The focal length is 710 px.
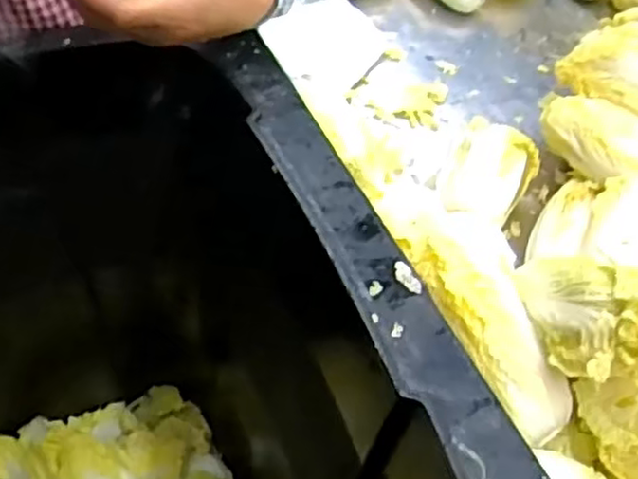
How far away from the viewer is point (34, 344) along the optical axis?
2.746 feet

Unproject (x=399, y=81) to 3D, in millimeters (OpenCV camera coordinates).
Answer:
(91, -180, 801)

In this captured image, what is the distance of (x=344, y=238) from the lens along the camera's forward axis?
464 mm

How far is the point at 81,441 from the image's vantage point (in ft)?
2.761

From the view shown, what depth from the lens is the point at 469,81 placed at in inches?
31.81

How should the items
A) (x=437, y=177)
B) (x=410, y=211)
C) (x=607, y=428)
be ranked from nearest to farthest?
(x=607, y=428), (x=410, y=211), (x=437, y=177)

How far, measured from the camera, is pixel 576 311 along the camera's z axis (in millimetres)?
462

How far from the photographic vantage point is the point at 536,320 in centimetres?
49.4

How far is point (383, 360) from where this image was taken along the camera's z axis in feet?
1.349

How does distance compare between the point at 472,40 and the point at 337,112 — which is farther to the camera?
the point at 472,40

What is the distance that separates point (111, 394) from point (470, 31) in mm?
668

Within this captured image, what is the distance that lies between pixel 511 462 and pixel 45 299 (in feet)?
1.864

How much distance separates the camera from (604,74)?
675mm

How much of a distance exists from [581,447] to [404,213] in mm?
207

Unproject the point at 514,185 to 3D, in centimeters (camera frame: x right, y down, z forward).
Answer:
(17.9, -5.0, 66.0)

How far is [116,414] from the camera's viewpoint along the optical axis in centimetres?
95.3

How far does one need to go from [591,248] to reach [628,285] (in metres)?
0.133

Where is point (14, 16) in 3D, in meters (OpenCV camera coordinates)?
(-0.244, -0.179, 0.548)

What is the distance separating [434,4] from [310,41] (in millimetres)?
198

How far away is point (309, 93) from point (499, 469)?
0.366 meters

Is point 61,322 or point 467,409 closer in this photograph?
point 467,409

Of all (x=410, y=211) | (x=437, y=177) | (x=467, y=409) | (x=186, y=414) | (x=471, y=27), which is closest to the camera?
(x=467, y=409)

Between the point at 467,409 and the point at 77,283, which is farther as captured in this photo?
the point at 77,283
